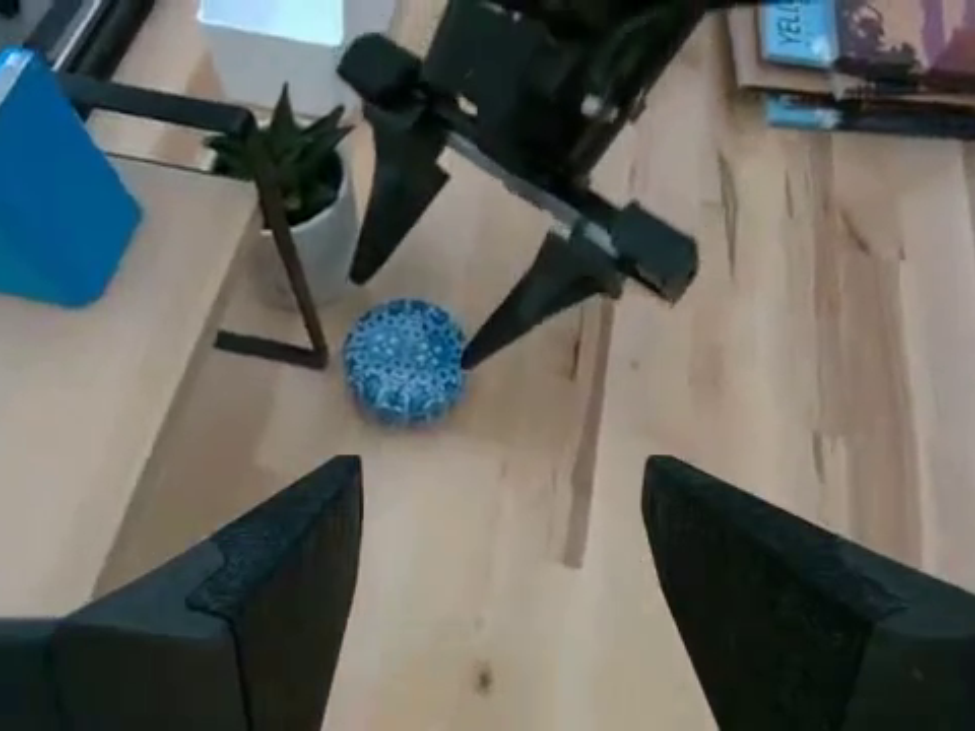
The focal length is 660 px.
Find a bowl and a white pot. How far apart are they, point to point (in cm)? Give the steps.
Bowl: pixel (407, 362), depth ~ 32.4 cm
White pot: pixel (326, 240), depth ~ 33.5 cm
Gap across the image ~ 7.5 cm
Depth gap = 33.5 - 32.4 = 1.1 cm
Distance = sqrt(gap across the image**2 + depth gap**2) = sqrt(7.5**2 + 1.1**2) = 7.6 cm
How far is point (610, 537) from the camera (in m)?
0.33
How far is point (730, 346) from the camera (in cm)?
38.0
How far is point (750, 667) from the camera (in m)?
0.08
